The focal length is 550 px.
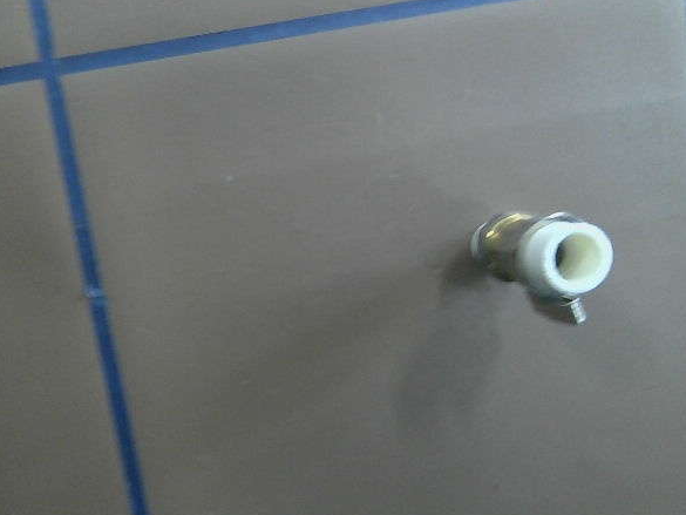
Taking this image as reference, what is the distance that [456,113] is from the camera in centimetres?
34.0

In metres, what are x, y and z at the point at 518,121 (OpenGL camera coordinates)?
(0.110, 0.086, -0.344)

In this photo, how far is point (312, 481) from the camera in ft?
1.12

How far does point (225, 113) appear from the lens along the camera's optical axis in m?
0.33

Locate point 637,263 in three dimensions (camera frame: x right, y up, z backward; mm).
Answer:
(192, -4, -358)

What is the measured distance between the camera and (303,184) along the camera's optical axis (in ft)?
1.09

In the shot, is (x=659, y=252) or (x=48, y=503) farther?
(x=659, y=252)

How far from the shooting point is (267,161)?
329 mm

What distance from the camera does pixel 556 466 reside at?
360 millimetres

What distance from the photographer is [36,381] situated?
1.054 feet

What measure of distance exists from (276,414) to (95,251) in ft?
0.48

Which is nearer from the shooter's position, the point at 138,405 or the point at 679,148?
the point at 138,405

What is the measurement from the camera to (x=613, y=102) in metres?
0.35

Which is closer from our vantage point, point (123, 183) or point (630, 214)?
point (123, 183)

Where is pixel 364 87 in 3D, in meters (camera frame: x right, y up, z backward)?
(0.013, 0.104, -0.333)

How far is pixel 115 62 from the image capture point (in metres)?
0.32

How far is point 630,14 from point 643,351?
217 millimetres

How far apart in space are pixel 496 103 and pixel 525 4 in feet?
0.21

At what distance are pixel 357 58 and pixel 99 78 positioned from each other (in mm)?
153

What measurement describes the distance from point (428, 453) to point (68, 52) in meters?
0.33

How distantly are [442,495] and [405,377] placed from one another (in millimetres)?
81
